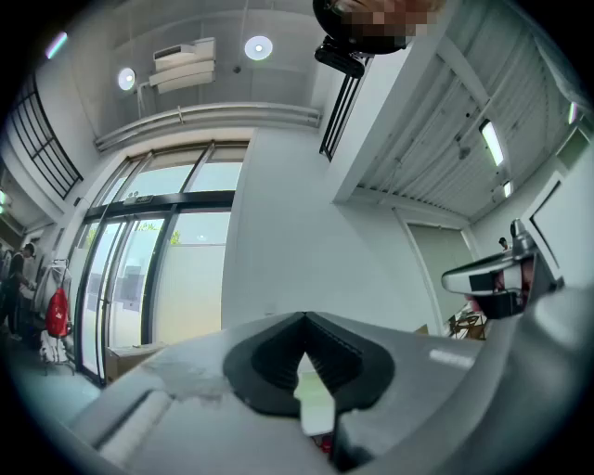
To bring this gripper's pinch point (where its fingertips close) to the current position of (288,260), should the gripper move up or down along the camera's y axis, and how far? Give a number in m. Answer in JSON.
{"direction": "down", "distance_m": 0.116}

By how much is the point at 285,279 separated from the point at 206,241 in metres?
1.086

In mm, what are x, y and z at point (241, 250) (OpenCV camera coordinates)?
(-522, 79, 1179)

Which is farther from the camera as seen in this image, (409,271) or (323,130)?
(323,130)

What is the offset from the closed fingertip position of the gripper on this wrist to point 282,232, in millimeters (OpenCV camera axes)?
(-185, -138, 1232)

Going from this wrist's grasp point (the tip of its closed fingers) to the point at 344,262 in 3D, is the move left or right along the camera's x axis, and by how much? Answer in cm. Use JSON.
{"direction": "right", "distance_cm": 41.7}

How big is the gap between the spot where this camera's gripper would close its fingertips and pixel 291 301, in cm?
104.5

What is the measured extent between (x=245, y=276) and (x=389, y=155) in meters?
2.004

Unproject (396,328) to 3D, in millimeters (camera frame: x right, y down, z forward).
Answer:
(931, 855, 1071)

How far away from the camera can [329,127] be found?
6.069 feet

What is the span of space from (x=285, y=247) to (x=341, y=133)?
179.4 centimetres

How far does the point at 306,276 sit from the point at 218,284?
897mm

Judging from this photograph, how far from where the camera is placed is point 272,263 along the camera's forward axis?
117.6 centimetres

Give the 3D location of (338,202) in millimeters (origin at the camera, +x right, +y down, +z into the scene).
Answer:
(470, -485, 1696)

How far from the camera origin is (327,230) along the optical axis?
145.1cm

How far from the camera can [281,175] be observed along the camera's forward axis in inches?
68.74

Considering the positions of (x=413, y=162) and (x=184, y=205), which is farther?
(x=184, y=205)

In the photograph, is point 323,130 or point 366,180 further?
point 323,130

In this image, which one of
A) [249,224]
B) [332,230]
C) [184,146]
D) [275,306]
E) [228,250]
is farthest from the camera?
[184,146]

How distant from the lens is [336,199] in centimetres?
165.1

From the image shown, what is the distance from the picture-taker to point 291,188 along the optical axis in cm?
165.8

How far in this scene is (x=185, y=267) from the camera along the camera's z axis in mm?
1275

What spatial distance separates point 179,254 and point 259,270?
1.090 m

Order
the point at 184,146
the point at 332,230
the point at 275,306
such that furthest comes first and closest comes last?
the point at 184,146
the point at 332,230
the point at 275,306

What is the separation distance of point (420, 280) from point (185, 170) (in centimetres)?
410.9

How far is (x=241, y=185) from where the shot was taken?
154.1 cm

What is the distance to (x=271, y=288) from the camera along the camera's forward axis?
1076 millimetres
